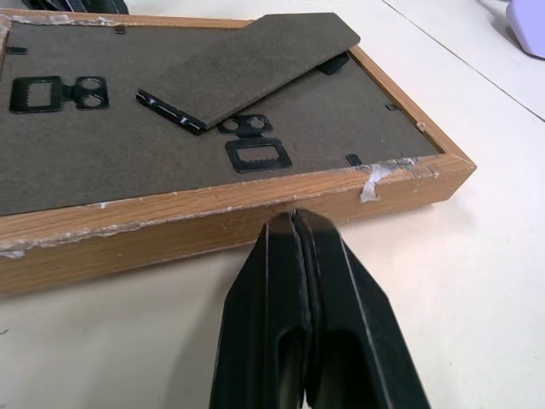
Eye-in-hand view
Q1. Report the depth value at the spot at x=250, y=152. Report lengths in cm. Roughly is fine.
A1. Approximately 12 centimeters.

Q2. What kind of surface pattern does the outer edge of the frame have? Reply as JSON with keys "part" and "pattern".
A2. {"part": "outer edge of frame", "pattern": "wood grain"}

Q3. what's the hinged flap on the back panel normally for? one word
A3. Support

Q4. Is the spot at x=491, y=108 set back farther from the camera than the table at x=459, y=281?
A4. Yes.

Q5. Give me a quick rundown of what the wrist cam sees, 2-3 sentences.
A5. A wood-edged picture frame is lying face down on a white surface, showing its dark backing board, black metal hangers and a fold-out stand. Black gripper fingers come in from the bottom of the view. Part of a purple object shows at the top right.

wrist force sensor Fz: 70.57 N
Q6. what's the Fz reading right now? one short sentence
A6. The wrist force sensor reads 70.57 N on Fz.

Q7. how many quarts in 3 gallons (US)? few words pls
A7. 12 quarts

